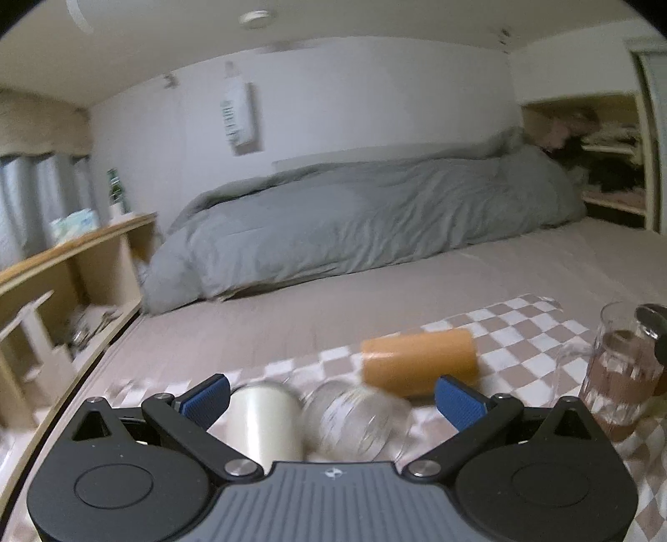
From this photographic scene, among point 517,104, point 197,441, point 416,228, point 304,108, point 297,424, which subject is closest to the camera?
point 197,441

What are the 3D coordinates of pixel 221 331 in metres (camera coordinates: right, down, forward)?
(-0.279, 0.069, 0.753)

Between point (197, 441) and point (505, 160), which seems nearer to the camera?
point (197, 441)

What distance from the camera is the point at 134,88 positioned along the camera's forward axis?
0.939 meters

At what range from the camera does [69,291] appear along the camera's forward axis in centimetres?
82.1

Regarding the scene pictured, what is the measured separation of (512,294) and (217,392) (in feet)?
2.382

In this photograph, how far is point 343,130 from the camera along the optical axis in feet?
3.976

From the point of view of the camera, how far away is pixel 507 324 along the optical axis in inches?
16.40

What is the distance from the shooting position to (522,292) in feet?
2.159

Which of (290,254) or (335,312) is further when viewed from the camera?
(290,254)

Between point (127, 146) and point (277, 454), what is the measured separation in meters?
1.461

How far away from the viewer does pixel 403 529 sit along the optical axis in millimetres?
43

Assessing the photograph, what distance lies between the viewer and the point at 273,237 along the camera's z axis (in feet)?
3.138

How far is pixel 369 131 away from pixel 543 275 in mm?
958

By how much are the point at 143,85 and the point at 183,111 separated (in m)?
0.273

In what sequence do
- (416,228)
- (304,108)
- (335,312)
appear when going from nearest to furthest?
(335,312) → (416,228) → (304,108)

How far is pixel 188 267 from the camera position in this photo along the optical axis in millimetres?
904

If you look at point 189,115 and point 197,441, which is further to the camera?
point 189,115

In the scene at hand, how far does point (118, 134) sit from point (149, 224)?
48.0 cm

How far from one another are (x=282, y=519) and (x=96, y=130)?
1.669 metres

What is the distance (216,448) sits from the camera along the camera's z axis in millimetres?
68

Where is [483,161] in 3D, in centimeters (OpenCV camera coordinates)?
(70.8, -66.7, 122.8)

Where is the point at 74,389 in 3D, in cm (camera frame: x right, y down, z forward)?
(-59.2, 19.7, 51.3)
